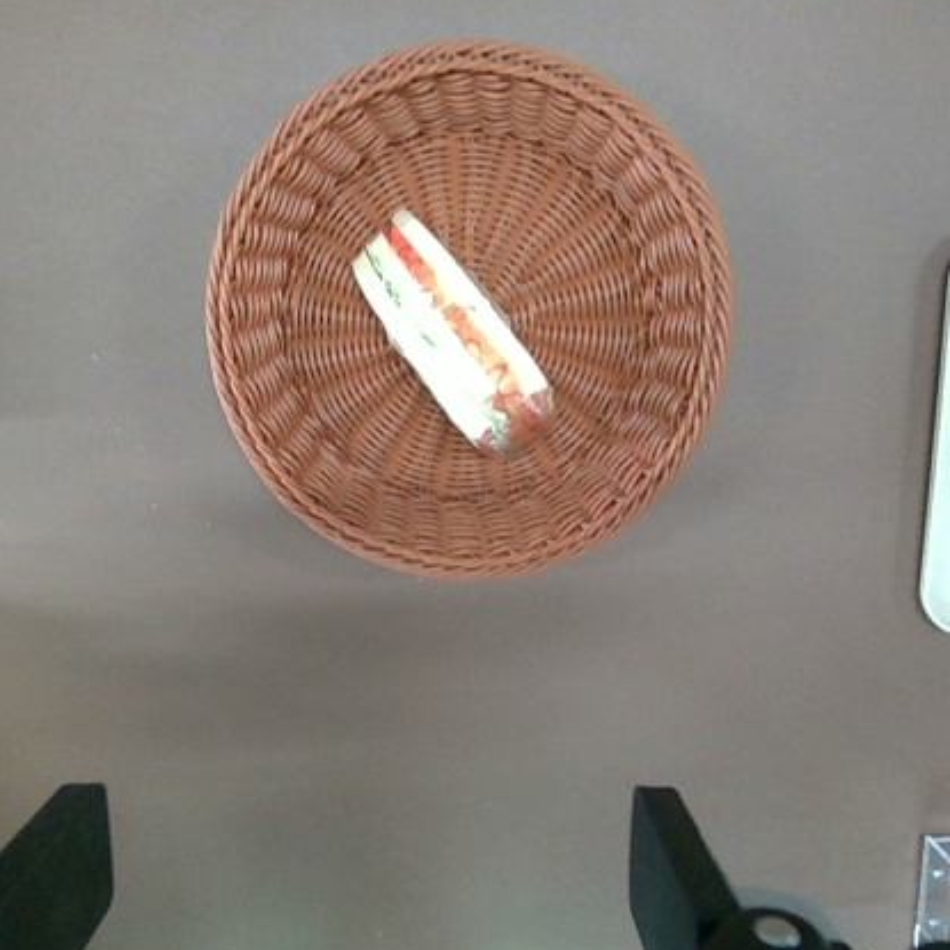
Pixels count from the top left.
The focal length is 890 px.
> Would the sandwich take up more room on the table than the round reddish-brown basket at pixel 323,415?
no
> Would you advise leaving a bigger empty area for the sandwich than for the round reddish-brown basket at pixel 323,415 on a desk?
no
